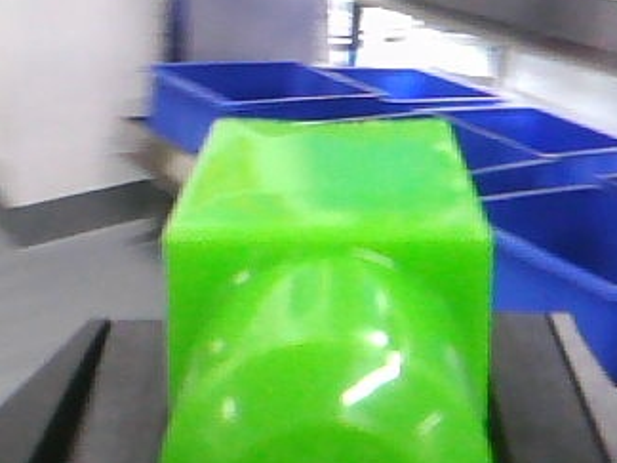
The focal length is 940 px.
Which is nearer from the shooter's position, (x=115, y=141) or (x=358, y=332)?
(x=358, y=332)

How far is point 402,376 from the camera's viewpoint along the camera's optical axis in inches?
3.31

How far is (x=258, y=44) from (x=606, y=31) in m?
1.382

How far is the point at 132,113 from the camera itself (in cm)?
229.1

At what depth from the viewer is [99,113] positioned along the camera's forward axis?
2.255 meters

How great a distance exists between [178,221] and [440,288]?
0.027 meters

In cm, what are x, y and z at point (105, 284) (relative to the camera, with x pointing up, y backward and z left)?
(-12.7, -232.5, 49.2)

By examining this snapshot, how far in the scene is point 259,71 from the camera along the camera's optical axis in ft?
7.371

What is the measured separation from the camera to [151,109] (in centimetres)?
208.0

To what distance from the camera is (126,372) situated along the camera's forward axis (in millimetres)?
107

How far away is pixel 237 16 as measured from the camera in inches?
93.63

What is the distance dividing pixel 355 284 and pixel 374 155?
0.080ft

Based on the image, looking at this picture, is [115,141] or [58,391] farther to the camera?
[115,141]

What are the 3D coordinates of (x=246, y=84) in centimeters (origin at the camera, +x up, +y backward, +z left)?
(34.9, -222.0, 14.8)

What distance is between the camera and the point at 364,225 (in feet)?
0.301

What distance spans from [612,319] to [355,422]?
1234 millimetres

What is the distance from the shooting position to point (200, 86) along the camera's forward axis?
6.889 feet

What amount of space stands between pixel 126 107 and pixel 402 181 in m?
2.245

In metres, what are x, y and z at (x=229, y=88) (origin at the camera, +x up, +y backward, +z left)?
(0.333, -2.178, 0.185)

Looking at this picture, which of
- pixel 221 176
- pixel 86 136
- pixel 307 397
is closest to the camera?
pixel 307 397

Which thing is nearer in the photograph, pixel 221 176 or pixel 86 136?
pixel 221 176

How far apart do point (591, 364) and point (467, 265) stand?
2.5cm

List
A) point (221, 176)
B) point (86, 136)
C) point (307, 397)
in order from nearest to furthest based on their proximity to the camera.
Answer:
point (307, 397), point (221, 176), point (86, 136)
